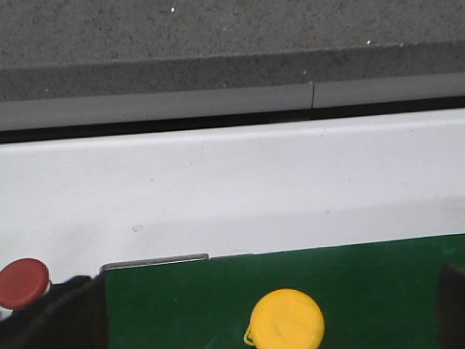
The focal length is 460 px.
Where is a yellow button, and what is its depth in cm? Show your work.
Pixel: (284, 330)
Opposite edges: (253, 309), (320, 343)
Span in the image = sqrt((320 - 253)^2 + (343 - 309)^2) = 75 px
Physical span: about 4.1 cm
Depth = focal length * physical span / span in the image = 460 * 4.1 / 75 = 25.1 cm
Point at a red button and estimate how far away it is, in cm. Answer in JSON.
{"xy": [22, 281], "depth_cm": 31.9}
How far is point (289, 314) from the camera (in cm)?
25.4
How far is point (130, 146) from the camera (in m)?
0.480
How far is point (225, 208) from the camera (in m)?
0.435
